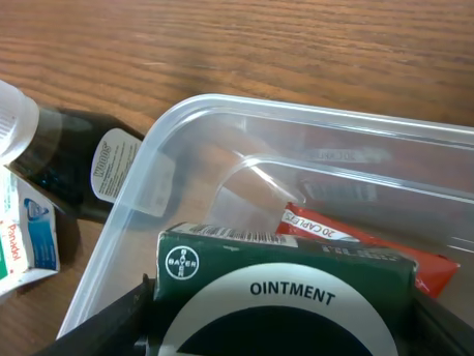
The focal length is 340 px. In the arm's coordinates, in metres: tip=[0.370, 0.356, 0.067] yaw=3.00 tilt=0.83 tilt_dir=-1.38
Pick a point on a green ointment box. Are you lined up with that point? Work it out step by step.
Green ointment box: pixel (275, 303)
Spot straight below the gripper: (277, 308)
Offset right in the picture ≈ 0.007 m
Offset up in the picture ≈ 0.001 m
Picture right, in the arm's axes = (cos(yaw), sin(yaw)) = (cos(3.00), sin(3.00)) = (-0.990, 0.141)
Picture up, in the arm's axes = (-sin(yaw), cos(yaw)) = (-0.141, -0.990)
Move = offset right × picture right + offset up × picture up = 0.007 × (-0.990, 0.141) + 0.001 × (-0.141, -0.990) = (-0.007, 0.000) m
Target = tip + move = (0.370, 0.356) + (-0.007, 0.000) = (0.363, 0.356) m
Distance to move = √((-0.007)² + 0.000²) = 0.007 m
Lined up (within 0.02 m)? 0.007 < 0.02, so yes
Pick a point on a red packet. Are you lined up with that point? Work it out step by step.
Red packet: pixel (303, 223)
Spot straight below the gripper: (277, 308)
Offset right in the picture ≈ -0.002 m
Offset up in the picture ≈ 0.033 m
Picture right, in the arm's axes = (cos(yaw), sin(yaw)) = (cos(3.00), sin(3.00)) = (-0.990, 0.141)
Picture up, in the arm's axes = (-sin(yaw), cos(yaw)) = (-0.141, -0.990)
Move = offset right × picture right + offset up × picture up = -0.002 × (-0.990, 0.141) + 0.033 × (-0.141, -0.990) = (-0.003, -0.033) m
Target = tip + move = (0.370, 0.356) + (-0.003, -0.033) = (0.367, 0.323) m
Distance to move = √((-0.003)² + (-0.033)²) = 0.033 m
Lined up (within 0.02 m)? 0.033 ≥ 0.02, so no
